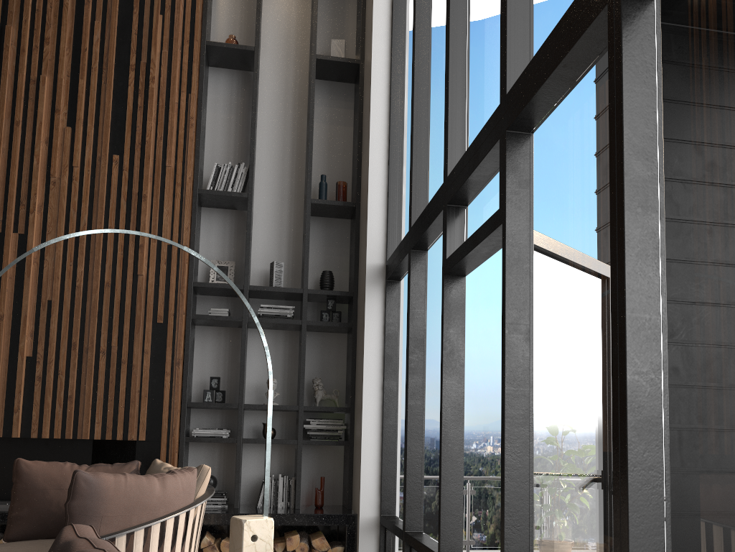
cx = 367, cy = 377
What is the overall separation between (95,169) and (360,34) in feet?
8.86

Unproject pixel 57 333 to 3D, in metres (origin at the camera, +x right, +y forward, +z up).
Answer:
(-2.46, 4.98, 0.36)

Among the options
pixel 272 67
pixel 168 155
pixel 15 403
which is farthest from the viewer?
pixel 272 67

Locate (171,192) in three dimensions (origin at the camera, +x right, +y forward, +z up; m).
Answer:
(-1.63, 5.22, 1.54)

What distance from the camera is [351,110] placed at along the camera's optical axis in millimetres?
6068

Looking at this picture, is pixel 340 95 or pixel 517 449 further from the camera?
pixel 340 95

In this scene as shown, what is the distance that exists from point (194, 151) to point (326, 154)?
1.22 metres

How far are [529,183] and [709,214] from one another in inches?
46.0

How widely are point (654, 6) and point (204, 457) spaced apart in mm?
4725

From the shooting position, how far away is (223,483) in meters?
5.56

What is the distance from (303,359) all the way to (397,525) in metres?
1.73

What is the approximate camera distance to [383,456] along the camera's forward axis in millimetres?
5011

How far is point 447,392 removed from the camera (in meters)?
3.41

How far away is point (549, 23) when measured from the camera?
249 cm

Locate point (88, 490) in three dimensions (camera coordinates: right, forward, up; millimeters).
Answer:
(-1289, 2904, -518)

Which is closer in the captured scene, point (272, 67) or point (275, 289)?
point (275, 289)

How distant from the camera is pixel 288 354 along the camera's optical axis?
18.9ft

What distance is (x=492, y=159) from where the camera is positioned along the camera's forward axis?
114 inches

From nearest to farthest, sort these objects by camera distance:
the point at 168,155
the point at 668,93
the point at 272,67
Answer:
1. the point at 668,93
2. the point at 168,155
3. the point at 272,67

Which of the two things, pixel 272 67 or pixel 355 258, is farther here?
pixel 272 67

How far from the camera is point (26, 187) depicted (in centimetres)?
503

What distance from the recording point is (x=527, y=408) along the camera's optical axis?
8.30ft

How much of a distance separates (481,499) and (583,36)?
14.5ft
